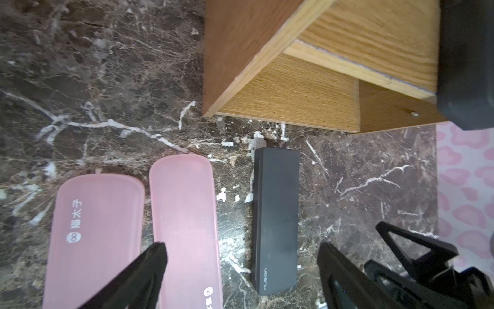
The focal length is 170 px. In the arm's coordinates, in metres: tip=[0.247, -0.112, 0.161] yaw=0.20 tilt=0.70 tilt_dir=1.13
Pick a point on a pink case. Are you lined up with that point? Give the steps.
Pink case: pixel (95, 245)
Spot straight below the gripper: (193, 205)
Gap right in the picture ≈ -0.096 m
Gap up in the picture ≈ -0.029 m
Picture right, in the arm's axes = (cos(yaw), sin(yaw)) = (cos(0.20), sin(0.20)) = (0.980, 0.199)
Picture up, in the arm's axes = (-sin(yaw), cos(yaw)) = (-0.199, 0.980)
Move = gap right · picture right + gap up · picture up = -0.096 · (0.980, 0.199) + (-0.029) · (-0.199, 0.980) = (-0.088, -0.048) m
Goal = tip + move = (0.247, -0.112) + (-0.088, -0.048) = (0.159, -0.160) m
Length of the move = √((-0.088)² + (-0.048)²) = 0.100 m
Lined up (within 0.02 m)? 0.100 ≥ 0.02, so no
